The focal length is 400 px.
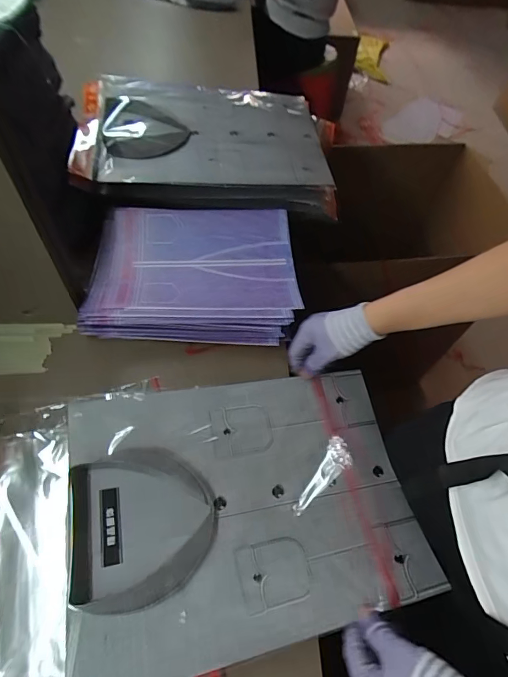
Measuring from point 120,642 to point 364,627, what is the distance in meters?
0.230

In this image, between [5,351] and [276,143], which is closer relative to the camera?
[5,351]

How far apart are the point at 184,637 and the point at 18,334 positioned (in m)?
0.446

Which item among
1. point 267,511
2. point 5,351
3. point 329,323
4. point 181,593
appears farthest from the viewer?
point 5,351

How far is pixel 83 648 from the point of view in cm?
33.7

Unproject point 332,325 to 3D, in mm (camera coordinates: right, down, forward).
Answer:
(98, -16, 498)

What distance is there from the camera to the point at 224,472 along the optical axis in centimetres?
46.6

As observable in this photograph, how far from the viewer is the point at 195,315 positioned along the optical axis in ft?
1.797

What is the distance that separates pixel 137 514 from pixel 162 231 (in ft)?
1.402

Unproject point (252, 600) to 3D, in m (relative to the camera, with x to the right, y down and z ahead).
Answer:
(-0.002, 0.257, 0.390)

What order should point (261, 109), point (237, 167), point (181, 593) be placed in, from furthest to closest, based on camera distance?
point (261, 109) → point (237, 167) → point (181, 593)

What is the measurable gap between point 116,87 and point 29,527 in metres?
0.771

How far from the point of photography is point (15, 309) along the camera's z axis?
0.549 meters

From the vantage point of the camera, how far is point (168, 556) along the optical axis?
40.5 centimetres

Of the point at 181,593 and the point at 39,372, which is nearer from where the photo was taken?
the point at 181,593

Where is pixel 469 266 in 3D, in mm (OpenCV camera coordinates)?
(226, -75, 418)

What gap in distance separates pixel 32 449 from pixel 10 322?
19.5 centimetres

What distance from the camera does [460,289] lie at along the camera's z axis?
1.350ft

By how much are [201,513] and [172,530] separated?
0.112ft

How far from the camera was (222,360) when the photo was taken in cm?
57.9

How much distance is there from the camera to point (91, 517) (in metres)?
0.412

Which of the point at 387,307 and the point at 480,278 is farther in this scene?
the point at 387,307

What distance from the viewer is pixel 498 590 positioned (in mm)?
310
